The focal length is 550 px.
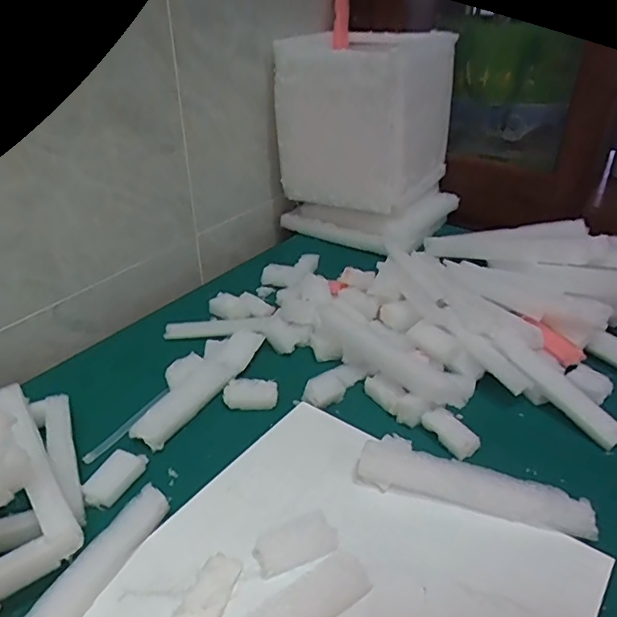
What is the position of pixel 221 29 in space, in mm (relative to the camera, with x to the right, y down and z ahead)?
(-109, -351, 687)

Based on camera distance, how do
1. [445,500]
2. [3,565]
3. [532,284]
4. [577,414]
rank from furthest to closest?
1. [532,284]
2. [577,414]
3. [445,500]
4. [3,565]

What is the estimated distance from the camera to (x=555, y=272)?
0.666 metres

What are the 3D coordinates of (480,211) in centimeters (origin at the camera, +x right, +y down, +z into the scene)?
(28.6, -16.1, 90.9)

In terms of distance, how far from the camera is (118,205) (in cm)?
67.5

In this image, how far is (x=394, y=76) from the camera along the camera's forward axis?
663 mm

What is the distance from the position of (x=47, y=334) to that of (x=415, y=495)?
463 millimetres

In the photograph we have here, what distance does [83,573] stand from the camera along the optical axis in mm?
390

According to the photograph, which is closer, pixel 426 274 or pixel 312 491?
pixel 312 491

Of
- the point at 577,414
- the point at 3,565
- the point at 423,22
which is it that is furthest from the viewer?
the point at 423,22

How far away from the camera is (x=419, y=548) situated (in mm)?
420

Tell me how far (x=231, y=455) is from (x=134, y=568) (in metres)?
0.145

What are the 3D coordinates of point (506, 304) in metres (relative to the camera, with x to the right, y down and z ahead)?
(0.234, -0.004, 0.648)

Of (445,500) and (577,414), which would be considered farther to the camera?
(577,414)

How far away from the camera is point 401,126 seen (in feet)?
2.401

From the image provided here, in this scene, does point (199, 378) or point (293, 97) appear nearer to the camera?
point (199, 378)

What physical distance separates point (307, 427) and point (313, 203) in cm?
44.1

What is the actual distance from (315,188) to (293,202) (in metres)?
0.065

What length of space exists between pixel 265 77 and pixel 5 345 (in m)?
0.499

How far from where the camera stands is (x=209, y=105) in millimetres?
728

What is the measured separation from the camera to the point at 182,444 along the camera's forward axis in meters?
0.525

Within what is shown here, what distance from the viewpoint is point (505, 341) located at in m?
0.586

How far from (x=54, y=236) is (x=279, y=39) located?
40.2 centimetres
